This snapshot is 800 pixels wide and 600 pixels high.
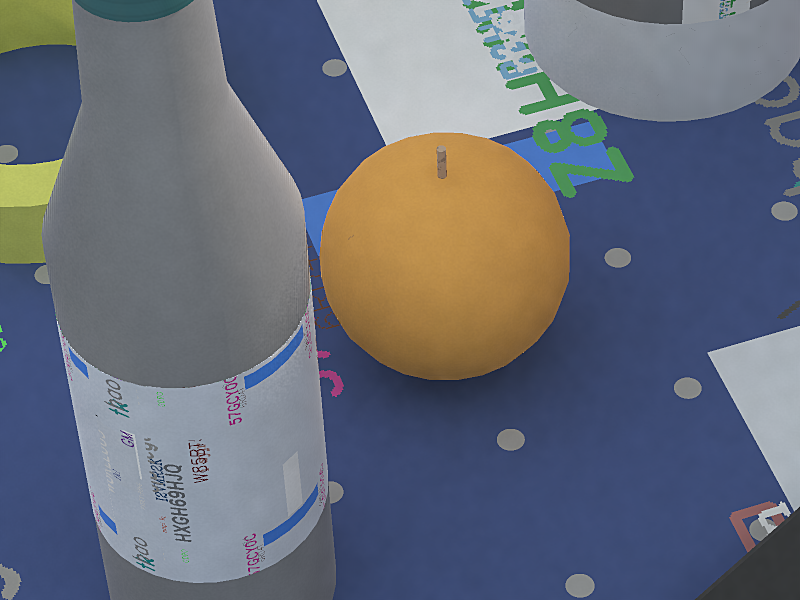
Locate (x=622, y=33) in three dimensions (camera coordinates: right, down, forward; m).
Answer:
(0.065, -0.078, 0.837)

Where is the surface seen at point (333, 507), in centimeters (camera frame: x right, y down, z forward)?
(-1.8, 5.6, 76.8)

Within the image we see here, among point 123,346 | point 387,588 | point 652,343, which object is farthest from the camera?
point 652,343

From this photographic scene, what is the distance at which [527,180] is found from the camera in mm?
768

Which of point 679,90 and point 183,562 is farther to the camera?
point 679,90

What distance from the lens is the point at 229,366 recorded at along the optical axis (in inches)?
25.42

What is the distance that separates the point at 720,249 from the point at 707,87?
0.181 ft

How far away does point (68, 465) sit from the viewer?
0.781 m

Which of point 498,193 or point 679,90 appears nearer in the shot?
point 498,193

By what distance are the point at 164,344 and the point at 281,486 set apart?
0.067 meters

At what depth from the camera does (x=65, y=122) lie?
2.851ft

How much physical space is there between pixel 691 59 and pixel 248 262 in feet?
0.820

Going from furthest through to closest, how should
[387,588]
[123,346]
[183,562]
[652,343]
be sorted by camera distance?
[652,343], [387,588], [183,562], [123,346]

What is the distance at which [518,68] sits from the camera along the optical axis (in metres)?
0.878

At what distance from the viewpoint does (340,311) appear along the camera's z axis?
77.2 centimetres

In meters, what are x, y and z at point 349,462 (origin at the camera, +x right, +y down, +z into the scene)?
(-0.014, 0.044, 0.778)

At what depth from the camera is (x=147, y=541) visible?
2.282 ft

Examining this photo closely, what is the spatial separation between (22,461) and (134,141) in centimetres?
19.6

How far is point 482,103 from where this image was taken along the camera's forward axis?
0.868 metres

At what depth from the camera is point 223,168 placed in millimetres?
619

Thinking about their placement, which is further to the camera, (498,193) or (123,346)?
(498,193)

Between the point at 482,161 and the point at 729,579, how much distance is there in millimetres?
130
